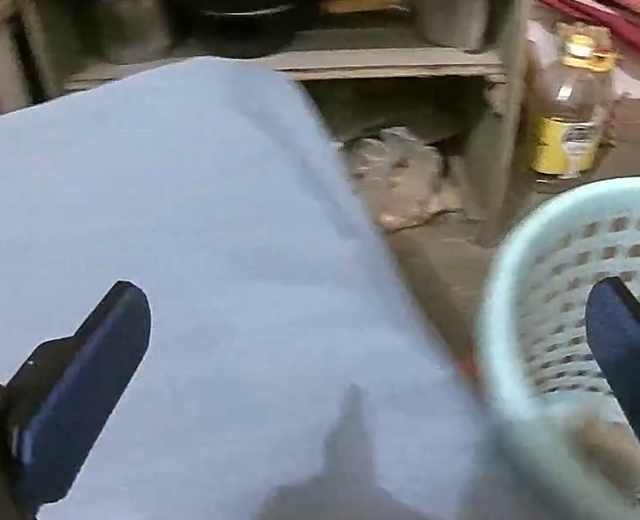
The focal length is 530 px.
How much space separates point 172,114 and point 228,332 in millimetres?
221

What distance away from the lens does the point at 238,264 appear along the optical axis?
0.298 meters

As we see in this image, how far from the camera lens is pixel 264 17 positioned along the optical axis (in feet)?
2.444

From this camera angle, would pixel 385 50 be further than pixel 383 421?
Yes

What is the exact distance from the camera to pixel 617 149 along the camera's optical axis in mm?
1184

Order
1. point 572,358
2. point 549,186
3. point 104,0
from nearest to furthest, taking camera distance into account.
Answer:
point 572,358
point 104,0
point 549,186

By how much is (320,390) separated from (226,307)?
0.225 feet

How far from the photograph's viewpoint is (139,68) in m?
0.789

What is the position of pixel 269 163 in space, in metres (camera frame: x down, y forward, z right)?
(-0.065, 0.362, -0.035)

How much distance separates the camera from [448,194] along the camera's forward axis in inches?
39.89

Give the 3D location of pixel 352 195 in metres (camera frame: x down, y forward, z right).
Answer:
(-0.047, 0.384, 0.024)

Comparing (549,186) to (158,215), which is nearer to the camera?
(158,215)

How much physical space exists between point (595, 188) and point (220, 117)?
10.97 inches

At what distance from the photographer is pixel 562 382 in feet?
1.375

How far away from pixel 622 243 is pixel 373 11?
677 millimetres

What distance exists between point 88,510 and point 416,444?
14.5 centimetres

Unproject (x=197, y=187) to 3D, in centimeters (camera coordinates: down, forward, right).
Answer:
(-4.6, 34.7, -8.2)

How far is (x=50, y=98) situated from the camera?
0.740m

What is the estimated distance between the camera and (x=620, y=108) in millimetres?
1287

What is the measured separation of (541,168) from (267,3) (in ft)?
2.178

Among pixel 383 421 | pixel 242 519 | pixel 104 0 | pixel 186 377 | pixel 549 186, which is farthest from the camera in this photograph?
pixel 549 186

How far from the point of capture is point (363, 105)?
1.018 meters
